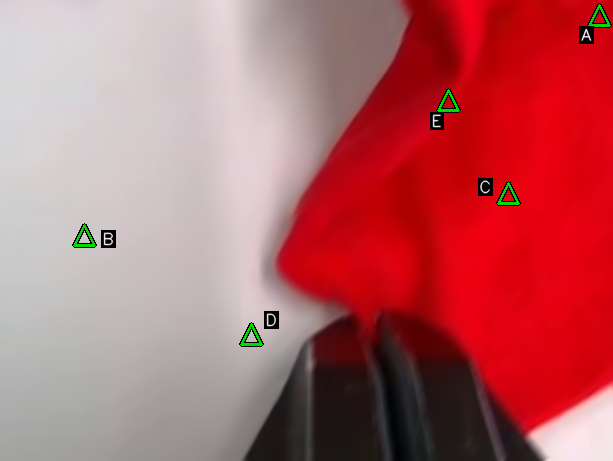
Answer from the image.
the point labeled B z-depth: 4.0 in
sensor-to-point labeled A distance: 4.5 in
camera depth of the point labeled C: 4.1 in
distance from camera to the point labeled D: 3.9 in
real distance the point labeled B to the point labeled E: 2.2 in
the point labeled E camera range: 4.1 in
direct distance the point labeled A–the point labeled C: 1.4 in
